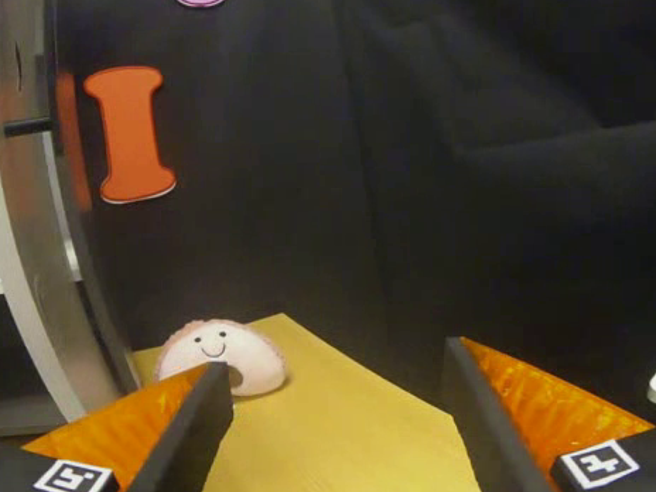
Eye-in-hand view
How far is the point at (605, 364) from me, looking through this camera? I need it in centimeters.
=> 77.6
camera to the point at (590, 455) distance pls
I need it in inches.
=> 2.9
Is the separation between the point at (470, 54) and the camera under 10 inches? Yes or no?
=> No.
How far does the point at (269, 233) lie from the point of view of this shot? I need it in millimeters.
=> 1058
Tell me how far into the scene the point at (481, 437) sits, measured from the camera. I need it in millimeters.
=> 109
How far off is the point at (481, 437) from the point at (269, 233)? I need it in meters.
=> 0.970
